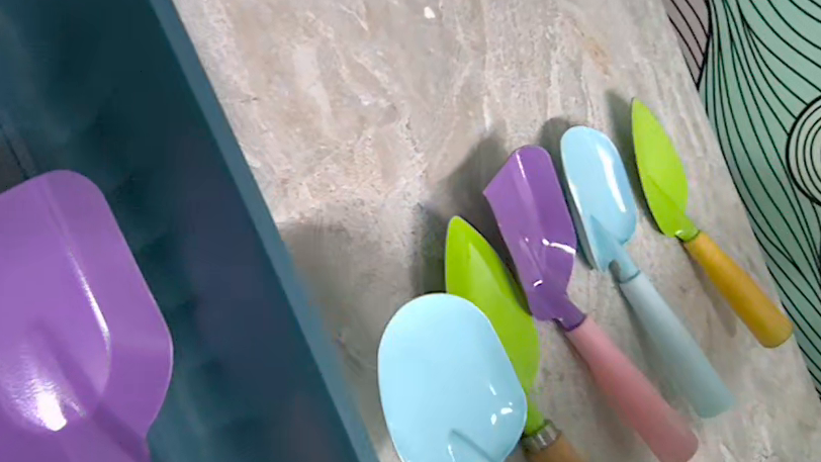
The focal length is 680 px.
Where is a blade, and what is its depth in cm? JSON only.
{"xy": [658, 164], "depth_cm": 50.6}
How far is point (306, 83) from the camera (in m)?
0.31
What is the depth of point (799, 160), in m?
0.64
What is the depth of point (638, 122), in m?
0.49
